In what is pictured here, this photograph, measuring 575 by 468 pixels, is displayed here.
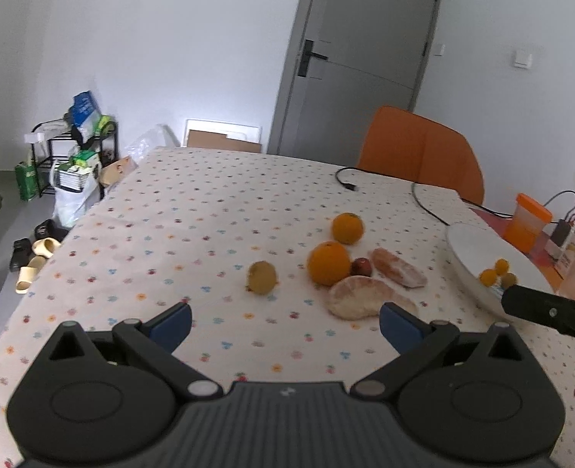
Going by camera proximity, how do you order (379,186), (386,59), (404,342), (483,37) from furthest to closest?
1. (386,59)
2. (483,37)
3. (379,186)
4. (404,342)

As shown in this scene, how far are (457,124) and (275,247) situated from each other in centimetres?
144.8

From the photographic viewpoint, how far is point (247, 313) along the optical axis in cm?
21.9

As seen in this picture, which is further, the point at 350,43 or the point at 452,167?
the point at 350,43

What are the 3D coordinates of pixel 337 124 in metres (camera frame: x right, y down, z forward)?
(0.315, -0.687, 1.680)

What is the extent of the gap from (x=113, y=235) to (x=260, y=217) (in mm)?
175

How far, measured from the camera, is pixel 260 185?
16.73 inches

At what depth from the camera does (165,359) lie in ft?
0.230

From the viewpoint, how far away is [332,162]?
181.1 cm

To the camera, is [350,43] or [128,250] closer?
[128,250]

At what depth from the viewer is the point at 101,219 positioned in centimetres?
27.6

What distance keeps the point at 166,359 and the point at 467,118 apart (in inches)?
62.16

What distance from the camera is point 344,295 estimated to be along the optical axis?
23.9 cm

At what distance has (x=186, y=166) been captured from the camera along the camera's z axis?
1.439 ft

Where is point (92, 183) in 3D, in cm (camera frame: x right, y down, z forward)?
(-106.3, -27.7, 127.7)

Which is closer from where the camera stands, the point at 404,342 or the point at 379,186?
the point at 404,342

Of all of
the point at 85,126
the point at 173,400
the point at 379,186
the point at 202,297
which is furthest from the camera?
the point at 85,126

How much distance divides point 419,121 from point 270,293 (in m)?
0.805

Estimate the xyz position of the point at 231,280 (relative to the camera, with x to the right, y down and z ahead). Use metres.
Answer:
(-0.050, 0.041, 0.247)

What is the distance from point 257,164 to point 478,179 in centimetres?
72.5

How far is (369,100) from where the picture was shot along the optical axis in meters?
1.609

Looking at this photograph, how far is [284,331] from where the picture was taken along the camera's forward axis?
0.695 feet

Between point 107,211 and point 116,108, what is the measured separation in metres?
1.645
